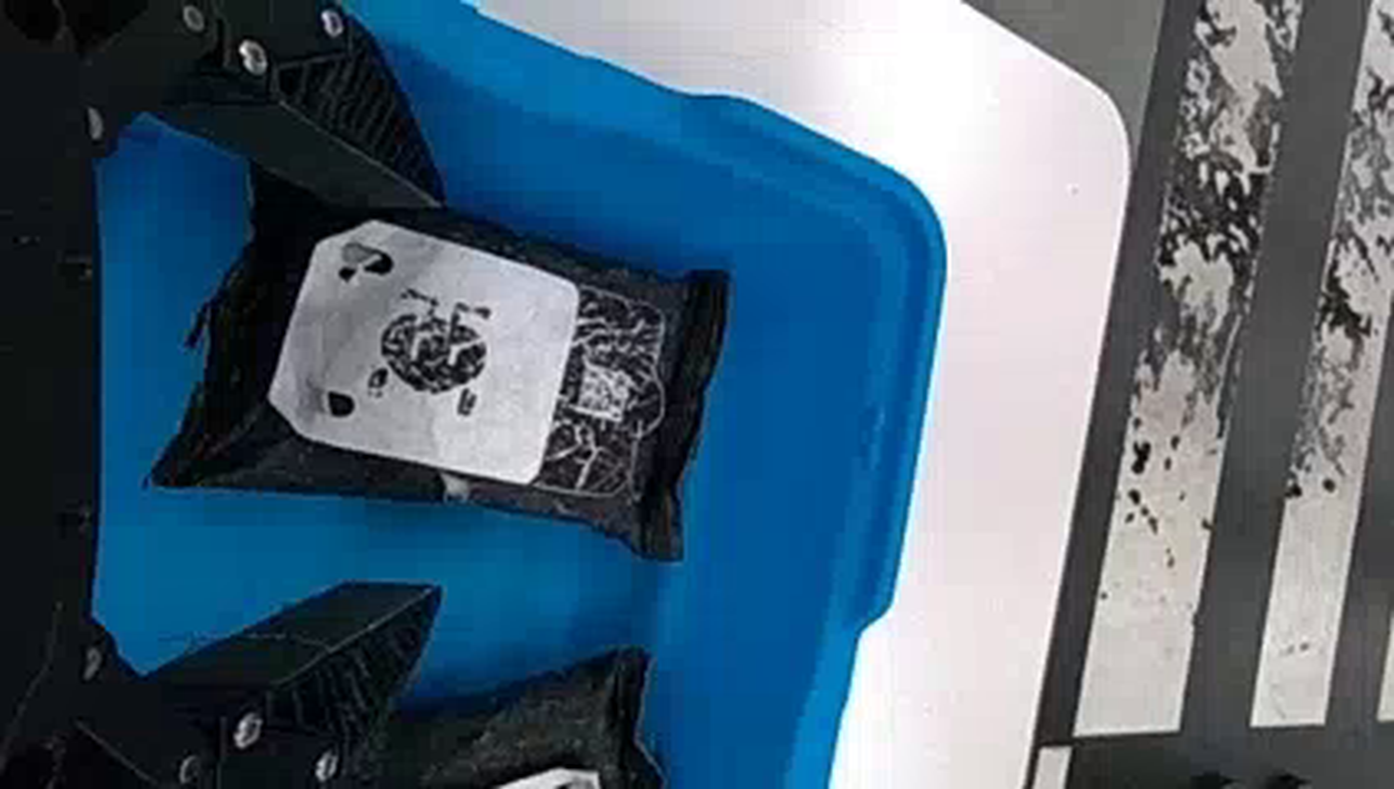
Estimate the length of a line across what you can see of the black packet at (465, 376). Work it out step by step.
Physical span: about 13.2 cm
Edge pixels: (200, 327), (698, 420)
Span in the image = sqrt((698 - 200)^2 + (420 - 327)^2) = 507 px
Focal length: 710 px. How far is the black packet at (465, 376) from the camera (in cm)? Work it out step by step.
Depth = focal length * physical span / span in the image = 710 * 13.2 / 507 = 18.5 cm
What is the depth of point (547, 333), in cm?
19.4
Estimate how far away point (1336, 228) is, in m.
1.929
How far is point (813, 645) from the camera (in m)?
0.197
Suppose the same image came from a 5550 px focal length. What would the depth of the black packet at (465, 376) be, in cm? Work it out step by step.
Depth = focal length * physical span / span in the image = 5550 * 13.2 / 507 = 144.5 cm
